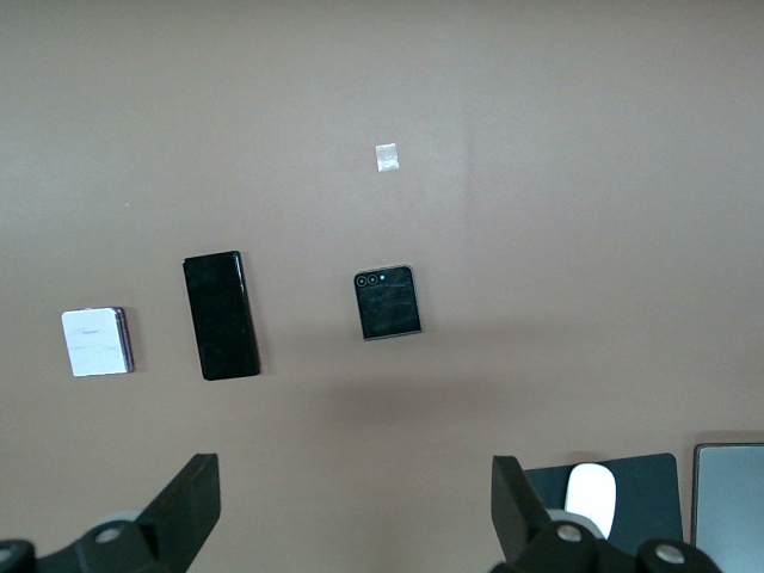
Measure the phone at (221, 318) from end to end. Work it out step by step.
True size: about 15.5 cm
Edges: (211, 255), (232, 377)
Size in pixels = sqrt((232 - 211)^2 + (377 - 255)^2) = 124 px
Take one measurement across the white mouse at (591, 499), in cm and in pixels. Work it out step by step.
True size: about 5.9 cm
Edges: (566, 495), (614, 503)
Size in pixels = sqrt((614 - 566)^2 + (503 - 495)^2) = 49 px
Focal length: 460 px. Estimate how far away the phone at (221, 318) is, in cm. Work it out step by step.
Distance = focal length * true size / size in pixels = 460 * 15.5 / 124 = 57.5 cm
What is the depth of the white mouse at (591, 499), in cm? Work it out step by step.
Distance = focal length * true size / size in pixels = 460 * 5.9 / 49 = 55.4 cm
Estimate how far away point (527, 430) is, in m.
0.576
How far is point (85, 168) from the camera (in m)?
0.569
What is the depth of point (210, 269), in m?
0.569
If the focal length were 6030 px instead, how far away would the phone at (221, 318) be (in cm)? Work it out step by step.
Distance = focal length * true size / size in pixels = 6030 * 15.5 / 124 = 753.8 cm
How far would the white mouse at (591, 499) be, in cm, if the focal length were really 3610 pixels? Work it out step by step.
Distance = focal length * true size / size in pixels = 3610 * 5.9 / 49 = 434.7 cm
